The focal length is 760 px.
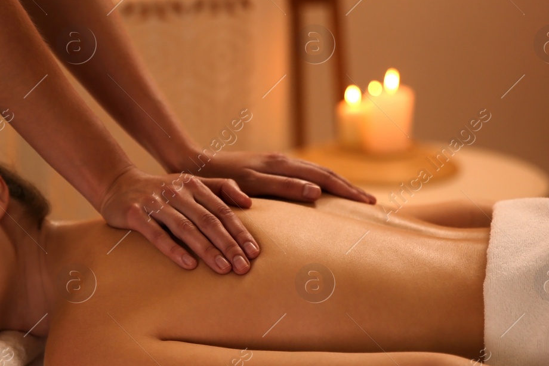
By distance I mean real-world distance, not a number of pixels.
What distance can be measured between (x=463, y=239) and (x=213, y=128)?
4.86ft

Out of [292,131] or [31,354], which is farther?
[292,131]

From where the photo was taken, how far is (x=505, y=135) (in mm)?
3369

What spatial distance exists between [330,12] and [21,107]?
198 cm

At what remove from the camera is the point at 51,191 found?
227 cm

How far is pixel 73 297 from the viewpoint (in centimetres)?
105

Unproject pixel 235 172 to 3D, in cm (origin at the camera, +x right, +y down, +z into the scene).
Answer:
(-7, -2, 125)

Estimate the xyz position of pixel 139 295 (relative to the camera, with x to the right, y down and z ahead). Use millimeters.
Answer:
(-181, 151, 1006)

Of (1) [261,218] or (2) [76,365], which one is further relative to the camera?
(1) [261,218]

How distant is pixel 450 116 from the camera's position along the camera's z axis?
333 cm

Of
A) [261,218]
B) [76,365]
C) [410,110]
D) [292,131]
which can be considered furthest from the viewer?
[292,131]

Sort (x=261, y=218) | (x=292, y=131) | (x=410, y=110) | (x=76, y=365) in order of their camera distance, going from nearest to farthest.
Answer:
(x=76, y=365) < (x=261, y=218) < (x=410, y=110) < (x=292, y=131)

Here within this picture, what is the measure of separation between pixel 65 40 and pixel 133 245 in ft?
1.47

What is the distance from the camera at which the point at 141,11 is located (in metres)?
2.33

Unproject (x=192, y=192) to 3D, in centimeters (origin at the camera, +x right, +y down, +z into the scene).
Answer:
(-12, 1, 105)

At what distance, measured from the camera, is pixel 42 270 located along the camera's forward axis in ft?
3.84

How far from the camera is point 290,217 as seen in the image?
1.12 m

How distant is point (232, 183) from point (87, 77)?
38 cm

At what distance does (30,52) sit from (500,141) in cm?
270

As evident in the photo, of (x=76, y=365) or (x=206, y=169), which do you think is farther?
(x=206, y=169)

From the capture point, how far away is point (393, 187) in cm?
188

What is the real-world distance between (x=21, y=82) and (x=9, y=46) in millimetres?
51

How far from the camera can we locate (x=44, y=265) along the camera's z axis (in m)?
1.17
